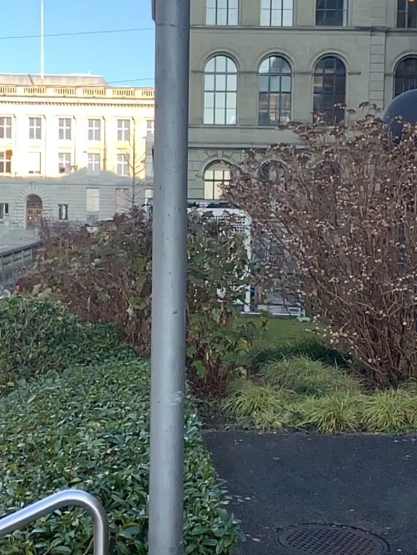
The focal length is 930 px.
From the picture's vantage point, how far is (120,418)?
16.4ft

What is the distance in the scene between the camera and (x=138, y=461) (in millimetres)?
4370

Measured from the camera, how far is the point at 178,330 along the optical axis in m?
3.01

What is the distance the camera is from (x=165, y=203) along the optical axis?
9.80ft

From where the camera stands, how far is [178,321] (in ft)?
9.89

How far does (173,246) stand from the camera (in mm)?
2970
